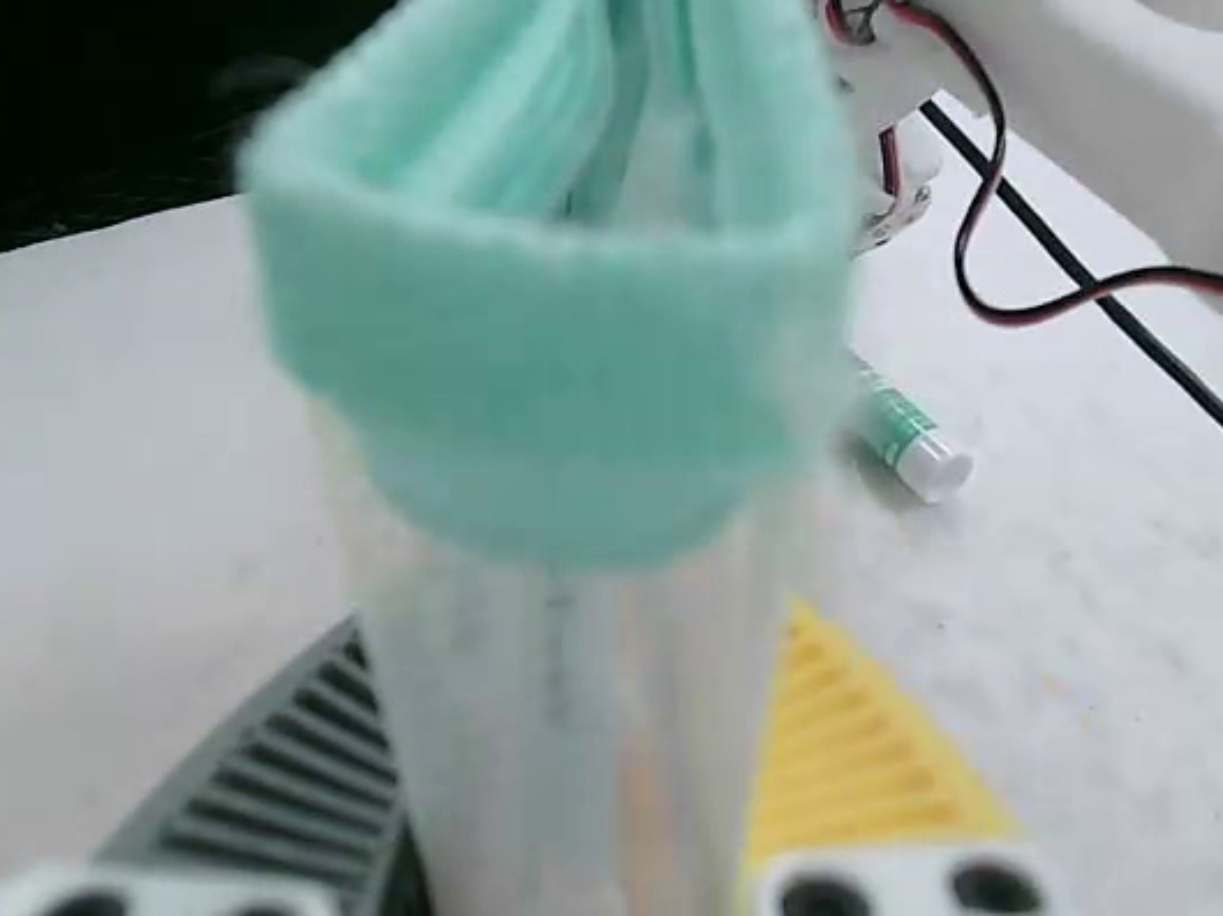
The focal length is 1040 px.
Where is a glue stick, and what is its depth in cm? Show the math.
Pixel: (893, 429)
Edges: (856, 394), (958, 488)
Size in the image = √((958 − 856)² + (488 − 394)²) = 139 px
Actual size ≈ 4.3 cm
Distance = focal length × actual size / size in the image = 1040 × 4.3 / 139 = 32.2 cm
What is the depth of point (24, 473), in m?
0.34
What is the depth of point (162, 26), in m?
0.56
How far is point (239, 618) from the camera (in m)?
0.29
